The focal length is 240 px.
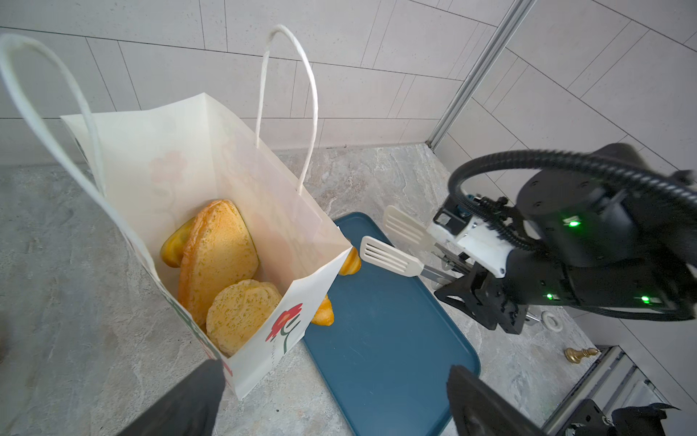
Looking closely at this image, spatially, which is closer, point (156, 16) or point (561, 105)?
point (156, 16)

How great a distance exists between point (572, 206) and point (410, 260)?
187 mm

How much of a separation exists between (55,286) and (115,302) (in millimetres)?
81

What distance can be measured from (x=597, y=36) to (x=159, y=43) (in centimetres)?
86.9

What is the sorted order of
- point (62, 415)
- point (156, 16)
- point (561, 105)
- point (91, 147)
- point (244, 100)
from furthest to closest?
1. point (561, 105)
2. point (244, 100)
3. point (156, 16)
4. point (62, 415)
5. point (91, 147)

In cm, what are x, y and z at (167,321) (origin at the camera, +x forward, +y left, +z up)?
(35.7, 24.8, -12.2)

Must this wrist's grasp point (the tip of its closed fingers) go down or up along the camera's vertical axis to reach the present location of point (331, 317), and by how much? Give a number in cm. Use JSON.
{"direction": "down", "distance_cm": 8.0}

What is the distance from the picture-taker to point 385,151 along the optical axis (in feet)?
2.526

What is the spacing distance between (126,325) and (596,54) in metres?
1.007

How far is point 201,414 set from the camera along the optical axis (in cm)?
7.7

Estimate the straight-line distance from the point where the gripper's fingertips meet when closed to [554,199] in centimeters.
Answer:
19.4

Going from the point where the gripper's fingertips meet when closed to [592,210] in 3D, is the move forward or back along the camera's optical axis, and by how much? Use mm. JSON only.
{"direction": "forward", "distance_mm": 62}

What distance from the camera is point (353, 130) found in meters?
0.719

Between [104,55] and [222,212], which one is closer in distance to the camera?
[222,212]

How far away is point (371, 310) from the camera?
0.448m

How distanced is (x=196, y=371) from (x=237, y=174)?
229mm

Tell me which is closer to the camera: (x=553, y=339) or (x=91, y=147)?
(x=91, y=147)

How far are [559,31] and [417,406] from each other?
2.713ft

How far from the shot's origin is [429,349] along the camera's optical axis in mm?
441

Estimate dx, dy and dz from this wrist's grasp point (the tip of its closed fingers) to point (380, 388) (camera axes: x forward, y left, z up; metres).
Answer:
(0.289, -0.072, -0.180)

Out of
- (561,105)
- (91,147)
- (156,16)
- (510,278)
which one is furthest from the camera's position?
(561,105)

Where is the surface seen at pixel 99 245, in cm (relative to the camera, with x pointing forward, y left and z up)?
(38.7, 37.8, -2.0)

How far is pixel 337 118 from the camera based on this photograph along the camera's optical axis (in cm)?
66.2

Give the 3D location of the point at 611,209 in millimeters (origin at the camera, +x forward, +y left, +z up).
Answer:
(152, -174, 13)

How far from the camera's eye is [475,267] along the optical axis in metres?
0.281

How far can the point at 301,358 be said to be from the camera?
0.379 m

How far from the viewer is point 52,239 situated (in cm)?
37.2
